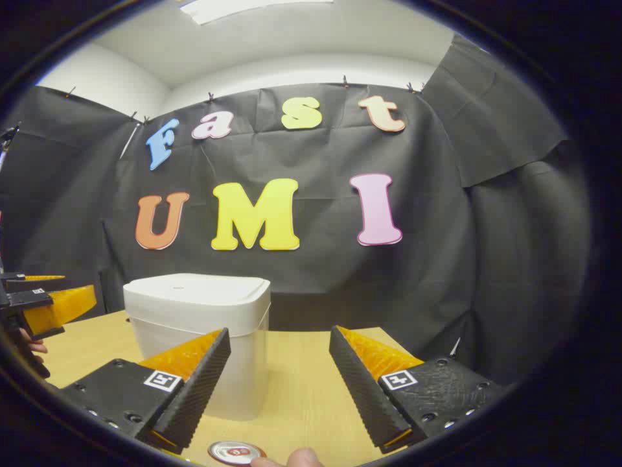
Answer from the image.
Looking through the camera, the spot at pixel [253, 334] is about 9 inches away.
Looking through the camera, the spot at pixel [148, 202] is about 30 inches away.
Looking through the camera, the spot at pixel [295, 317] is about 28 inches away.
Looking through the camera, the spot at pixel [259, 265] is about 29 inches away.
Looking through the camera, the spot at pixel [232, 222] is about 30 inches away.
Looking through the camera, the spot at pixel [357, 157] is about 30 inches away.
